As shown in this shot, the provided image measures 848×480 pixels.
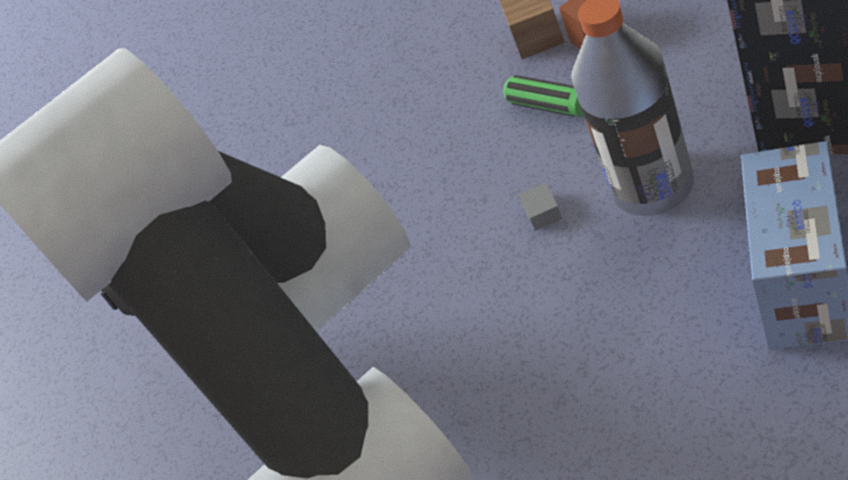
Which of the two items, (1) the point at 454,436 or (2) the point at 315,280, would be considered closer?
(2) the point at 315,280

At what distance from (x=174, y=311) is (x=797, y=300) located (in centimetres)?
42.5

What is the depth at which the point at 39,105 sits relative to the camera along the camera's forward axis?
138.8 cm

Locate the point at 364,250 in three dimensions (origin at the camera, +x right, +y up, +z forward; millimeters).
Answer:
(-37, -6, 766)

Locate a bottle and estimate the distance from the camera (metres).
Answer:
(630,113), 0.908 metres

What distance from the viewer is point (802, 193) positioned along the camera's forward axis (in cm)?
85.0

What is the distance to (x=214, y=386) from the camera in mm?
658

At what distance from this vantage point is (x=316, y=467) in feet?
2.213

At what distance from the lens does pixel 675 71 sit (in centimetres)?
108.5

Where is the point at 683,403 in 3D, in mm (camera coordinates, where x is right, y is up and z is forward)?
(182, -115, 874)

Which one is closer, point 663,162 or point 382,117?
point 663,162

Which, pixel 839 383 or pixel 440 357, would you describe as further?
pixel 440 357

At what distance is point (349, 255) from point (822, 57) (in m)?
0.383

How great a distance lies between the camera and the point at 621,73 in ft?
2.922

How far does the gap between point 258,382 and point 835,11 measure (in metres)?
0.482

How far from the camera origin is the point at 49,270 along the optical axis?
1.200 metres

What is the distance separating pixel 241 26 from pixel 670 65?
0.496 meters

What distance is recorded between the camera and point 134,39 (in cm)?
140.8

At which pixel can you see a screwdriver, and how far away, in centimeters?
(542, 95), 109.0 centimeters
